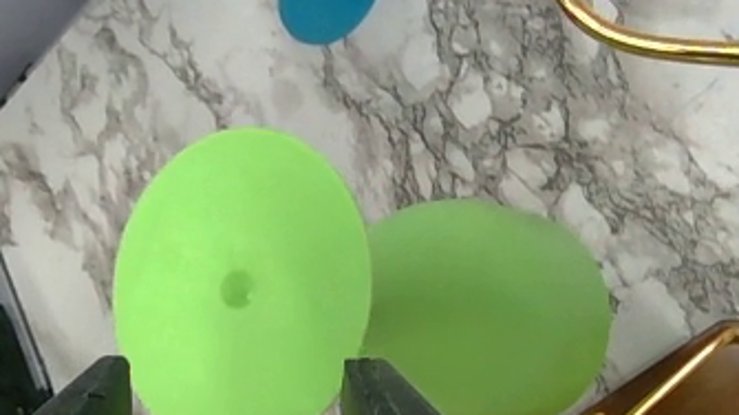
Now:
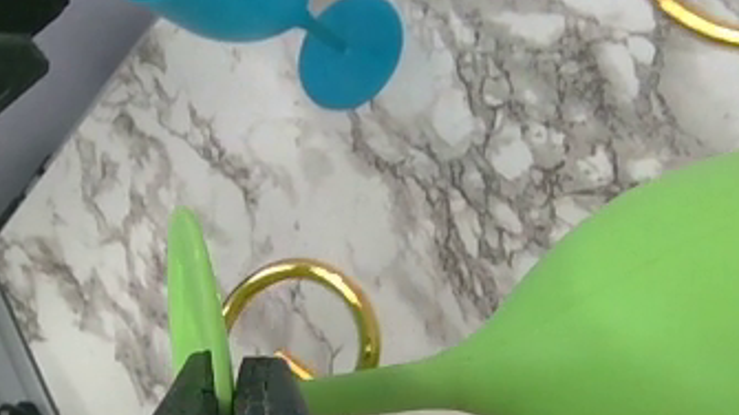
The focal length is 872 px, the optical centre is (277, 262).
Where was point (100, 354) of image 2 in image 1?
[68, 263]
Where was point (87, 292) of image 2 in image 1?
[59, 201]
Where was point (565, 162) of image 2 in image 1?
[521, 115]
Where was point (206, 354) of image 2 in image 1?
moved
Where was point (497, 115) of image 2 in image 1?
[462, 64]
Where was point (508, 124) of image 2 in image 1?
[472, 73]
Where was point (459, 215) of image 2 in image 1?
[417, 157]
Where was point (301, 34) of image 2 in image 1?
out of view
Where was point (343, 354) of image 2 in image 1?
hidden
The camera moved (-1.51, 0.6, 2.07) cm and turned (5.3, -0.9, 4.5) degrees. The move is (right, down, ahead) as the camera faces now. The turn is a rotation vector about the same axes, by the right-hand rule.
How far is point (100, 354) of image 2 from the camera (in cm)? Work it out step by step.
Same point in image 1: (68, 263)
Lens distortion: small
With the camera's turn undone = (68, 263) rotated by (-5.3, 0.9, -4.5) degrees = (85, 360)
Parallax in x = 85 − 100 = -15 px
Pixels from centre = 85 − 277 = -192 px
Depth = (focal length × move right − pixels from centre × move ahead) / parallax = (872 × (-1.51) − (-192) × 2.07) / (-15) = (-1316.72 − (-397.44)) / (-15) = -919.28 / (-15) = 61.3 cm
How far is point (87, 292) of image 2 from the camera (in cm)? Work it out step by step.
Same point in image 1: (59, 201)
Lens distortion: small
With the camera's turn undone = (59, 201) rotated by (-5.3, 0.9, -4.5) degrees = (73, 298)
Parallax in x = 73 − 87 = -14 px
Pixels from centre = 73 − 277 = -204 px
Depth = (focal length × move right − pixels from centre × move ahead) / parallax = (872 × (-1.51) − (-204) × 2.07) / (-14) = (-1316.72 − (-422.28)) / (-14) = -894.44 / (-14) = 63.9 cm
